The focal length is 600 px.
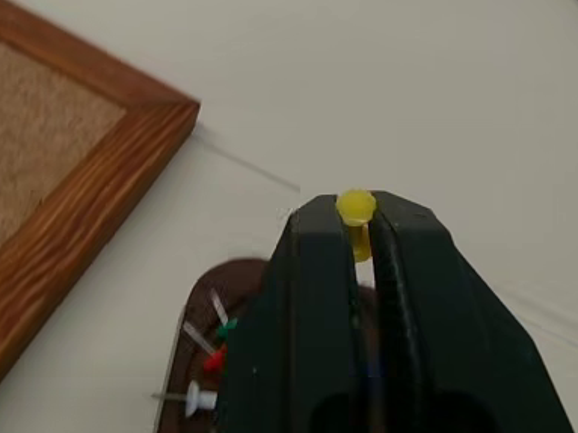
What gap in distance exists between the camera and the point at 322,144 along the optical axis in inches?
9.54

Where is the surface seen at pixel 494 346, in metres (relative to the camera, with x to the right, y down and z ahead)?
(0.022, 0.014, 0.066)

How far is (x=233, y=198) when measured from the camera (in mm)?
209

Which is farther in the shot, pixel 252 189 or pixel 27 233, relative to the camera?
pixel 252 189

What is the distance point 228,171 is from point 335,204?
0.416 feet

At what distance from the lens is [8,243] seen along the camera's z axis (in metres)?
0.16

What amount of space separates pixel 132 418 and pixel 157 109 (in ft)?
0.34

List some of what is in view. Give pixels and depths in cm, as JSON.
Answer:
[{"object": "yellow pin", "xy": [355, 208], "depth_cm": 9.2}]

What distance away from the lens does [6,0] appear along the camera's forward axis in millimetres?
213

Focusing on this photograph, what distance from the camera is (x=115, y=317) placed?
0.560 ft

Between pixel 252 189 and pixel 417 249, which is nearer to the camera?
pixel 417 249

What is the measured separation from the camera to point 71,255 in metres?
0.17

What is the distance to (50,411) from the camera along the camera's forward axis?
15.1 centimetres

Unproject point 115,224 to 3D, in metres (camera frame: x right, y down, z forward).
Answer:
(-0.053, 0.002, 0.182)

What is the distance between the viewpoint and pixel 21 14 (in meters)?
0.21

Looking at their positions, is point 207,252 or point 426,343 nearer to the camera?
point 426,343

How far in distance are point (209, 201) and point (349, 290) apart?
0.14m
